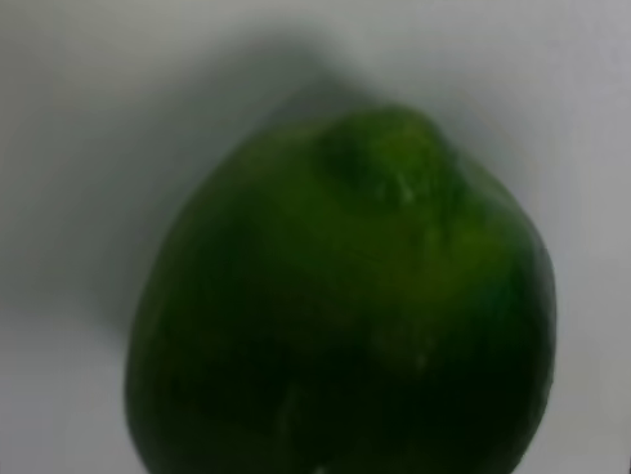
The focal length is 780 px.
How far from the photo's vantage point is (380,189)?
0.323ft

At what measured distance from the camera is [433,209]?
9.9 cm

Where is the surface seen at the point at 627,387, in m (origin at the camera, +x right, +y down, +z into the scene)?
(0.068, 0.033, 0.174)

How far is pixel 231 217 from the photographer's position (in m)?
0.103

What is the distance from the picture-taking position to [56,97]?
150mm

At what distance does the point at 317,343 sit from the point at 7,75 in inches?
3.50

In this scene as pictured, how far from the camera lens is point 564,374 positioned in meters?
0.173

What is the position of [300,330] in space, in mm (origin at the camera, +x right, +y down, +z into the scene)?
(-2, 12, 98)

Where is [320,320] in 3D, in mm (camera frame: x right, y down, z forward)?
(1, 10, 98)

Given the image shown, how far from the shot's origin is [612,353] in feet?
0.557

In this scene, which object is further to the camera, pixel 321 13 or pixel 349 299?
pixel 321 13

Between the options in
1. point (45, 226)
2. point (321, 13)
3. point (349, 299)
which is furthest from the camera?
point (45, 226)

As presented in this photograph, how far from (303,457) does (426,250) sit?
32mm

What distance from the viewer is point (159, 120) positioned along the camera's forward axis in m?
0.150

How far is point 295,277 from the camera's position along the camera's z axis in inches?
3.88

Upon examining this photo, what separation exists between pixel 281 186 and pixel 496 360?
3.6 cm

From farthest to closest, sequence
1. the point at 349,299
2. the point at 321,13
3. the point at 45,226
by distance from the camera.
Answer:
the point at 45,226 → the point at 321,13 → the point at 349,299

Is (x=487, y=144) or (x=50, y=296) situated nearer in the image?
(x=487, y=144)

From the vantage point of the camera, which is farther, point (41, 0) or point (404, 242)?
point (41, 0)

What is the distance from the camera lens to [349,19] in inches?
5.52

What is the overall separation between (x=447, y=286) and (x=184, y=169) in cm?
7.3

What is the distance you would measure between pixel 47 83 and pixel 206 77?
0.101 feet

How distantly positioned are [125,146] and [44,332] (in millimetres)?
51
